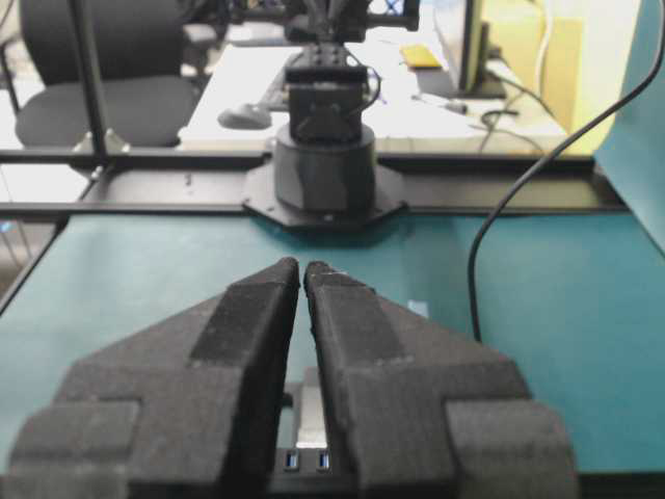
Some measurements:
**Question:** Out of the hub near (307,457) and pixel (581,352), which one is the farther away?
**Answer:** Pixel (581,352).

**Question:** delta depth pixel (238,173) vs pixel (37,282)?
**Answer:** Approx. 243mm.

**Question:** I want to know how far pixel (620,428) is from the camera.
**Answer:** Approx. 527mm.

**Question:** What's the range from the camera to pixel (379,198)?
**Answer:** Approx. 817mm.

